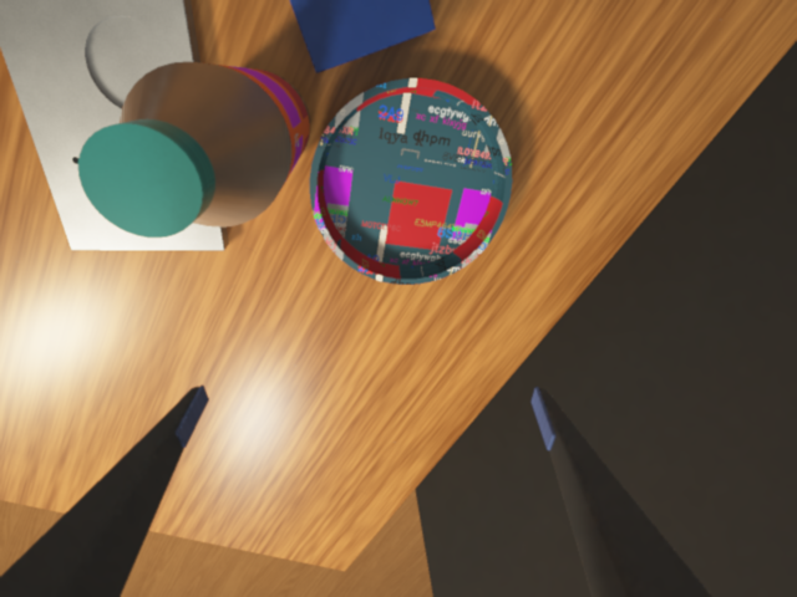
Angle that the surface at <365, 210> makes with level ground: 0°
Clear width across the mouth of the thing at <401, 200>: 131 mm
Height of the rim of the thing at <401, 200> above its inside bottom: 17 mm
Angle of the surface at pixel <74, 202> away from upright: 90°
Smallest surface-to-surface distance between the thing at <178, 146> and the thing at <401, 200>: 6 mm
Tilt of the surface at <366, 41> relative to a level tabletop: 0°
